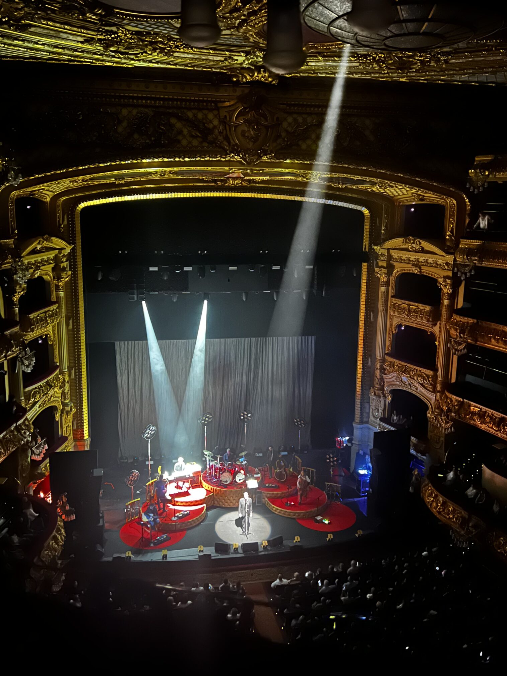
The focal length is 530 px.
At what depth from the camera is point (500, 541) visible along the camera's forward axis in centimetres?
872

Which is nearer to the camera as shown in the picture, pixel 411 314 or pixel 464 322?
pixel 464 322

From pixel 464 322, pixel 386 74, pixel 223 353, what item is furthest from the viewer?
pixel 223 353

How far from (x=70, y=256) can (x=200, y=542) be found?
22.4 ft

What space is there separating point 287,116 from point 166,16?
402 cm

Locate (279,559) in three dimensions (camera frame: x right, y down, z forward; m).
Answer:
(0.51, 4.22, 10.30)

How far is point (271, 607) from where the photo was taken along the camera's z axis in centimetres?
895

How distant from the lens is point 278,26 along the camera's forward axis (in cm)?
212

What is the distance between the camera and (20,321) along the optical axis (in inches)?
364

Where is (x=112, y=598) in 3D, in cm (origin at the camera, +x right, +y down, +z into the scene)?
(-199, 369, 768)

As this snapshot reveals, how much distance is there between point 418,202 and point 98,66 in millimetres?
7560

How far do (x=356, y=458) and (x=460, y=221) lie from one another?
22.7ft

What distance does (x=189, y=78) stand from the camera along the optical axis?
8.02 m

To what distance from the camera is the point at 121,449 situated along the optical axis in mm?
14647

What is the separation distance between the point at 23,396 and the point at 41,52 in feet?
18.8

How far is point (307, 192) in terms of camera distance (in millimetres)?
13036

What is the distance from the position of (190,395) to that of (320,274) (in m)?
5.33

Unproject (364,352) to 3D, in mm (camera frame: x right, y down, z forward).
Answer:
(2959, 387, 14150)

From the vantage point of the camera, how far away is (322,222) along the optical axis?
13570mm

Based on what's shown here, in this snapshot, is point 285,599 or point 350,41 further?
point 285,599

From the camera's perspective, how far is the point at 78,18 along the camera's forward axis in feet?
16.9

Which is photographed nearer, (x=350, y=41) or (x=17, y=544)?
(x=350, y=41)

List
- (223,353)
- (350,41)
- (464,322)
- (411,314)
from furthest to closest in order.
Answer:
(223,353) > (411,314) > (464,322) > (350,41)
